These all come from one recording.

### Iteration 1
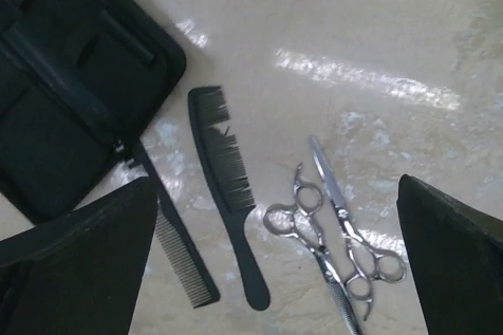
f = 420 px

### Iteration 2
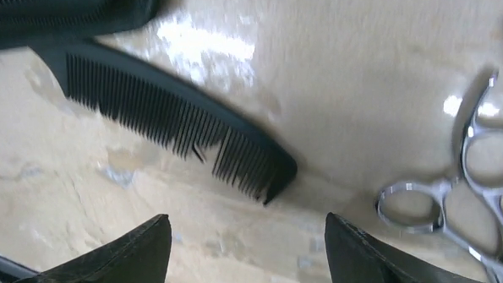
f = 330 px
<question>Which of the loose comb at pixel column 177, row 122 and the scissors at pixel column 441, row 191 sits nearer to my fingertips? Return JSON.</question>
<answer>{"value": "loose comb"}</answer>
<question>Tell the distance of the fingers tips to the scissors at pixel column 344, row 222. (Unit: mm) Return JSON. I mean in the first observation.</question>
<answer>{"value_mm": 228}</answer>
